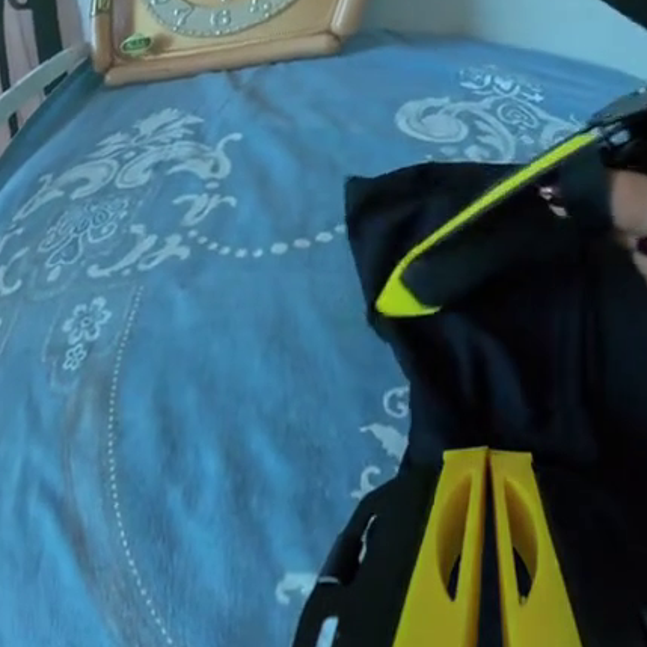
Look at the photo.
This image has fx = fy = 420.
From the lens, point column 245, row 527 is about 249 millimeters away.
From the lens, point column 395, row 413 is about 286 millimeters away.
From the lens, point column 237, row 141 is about 565 millimeters away.
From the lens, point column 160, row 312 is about 383 millimeters away.
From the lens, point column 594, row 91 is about 662 millimeters away.
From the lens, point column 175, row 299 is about 391 millimeters away.
